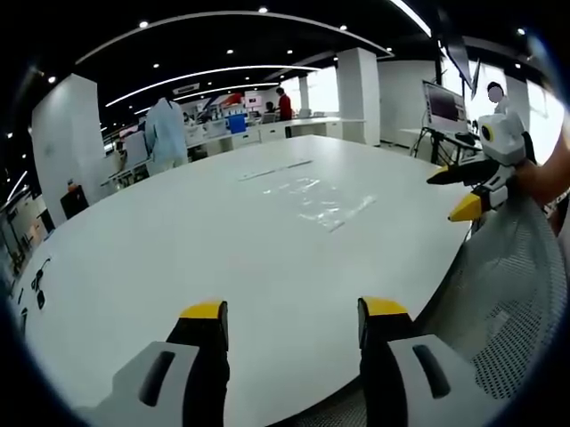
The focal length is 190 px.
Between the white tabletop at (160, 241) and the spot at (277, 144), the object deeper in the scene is the spot at (277, 144).
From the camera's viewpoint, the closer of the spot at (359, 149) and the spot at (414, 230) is the spot at (414, 230).
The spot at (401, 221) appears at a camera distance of 0.32 m.
